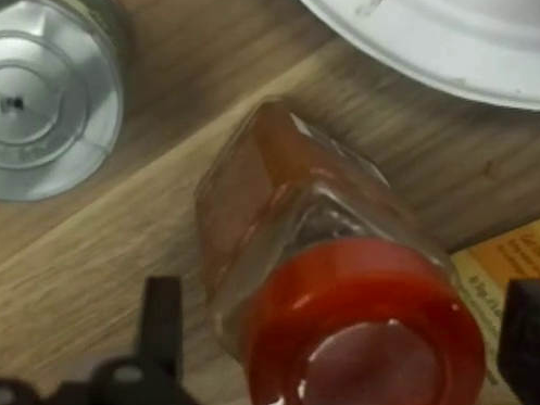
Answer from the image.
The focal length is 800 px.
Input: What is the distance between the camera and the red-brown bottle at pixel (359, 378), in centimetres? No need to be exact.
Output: 14 cm.
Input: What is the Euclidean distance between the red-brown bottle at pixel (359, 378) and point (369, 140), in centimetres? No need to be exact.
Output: 11 cm.
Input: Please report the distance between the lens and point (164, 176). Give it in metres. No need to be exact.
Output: 0.24 m.
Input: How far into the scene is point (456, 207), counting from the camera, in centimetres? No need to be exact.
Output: 26 cm.
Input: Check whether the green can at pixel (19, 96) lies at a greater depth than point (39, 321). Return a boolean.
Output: False
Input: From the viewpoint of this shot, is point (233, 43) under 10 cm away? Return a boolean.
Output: False
